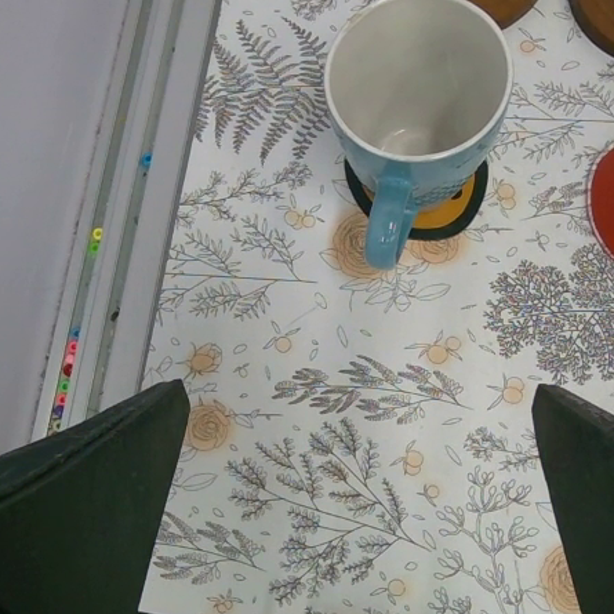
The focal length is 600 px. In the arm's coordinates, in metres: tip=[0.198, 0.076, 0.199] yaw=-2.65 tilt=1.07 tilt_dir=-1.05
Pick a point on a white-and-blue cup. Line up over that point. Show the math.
White-and-blue cup: pixel (417, 79)
Spot straight below the gripper: (380, 423)
Gap right in the image ≈ 0.023 m
Gap up in the image ≈ 0.182 m
Image right, in the arm's axes = (cos(yaw), sin(yaw)) = (cos(-2.65), sin(-2.65)) = (-0.882, -0.472)
Image up, in the arm's axes = (-sin(yaw), cos(yaw)) = (0.472, -0.882)
Move = gap right × image right + gap up × image up = 0.023 × (-0.882, -0.472) + 0.182 × (0.472, -0.882) = (0.066, -0.171) m
Target = tip + move = (0.198, 0.076) + (0.066, -0.171) = (0.264, -0.095) m
Distance to move = √(0.066² + (-0.171)²) = 0.183 m
Lined up to begin with (within 0.02 m)? 0.183 ≥ 0.02, so no
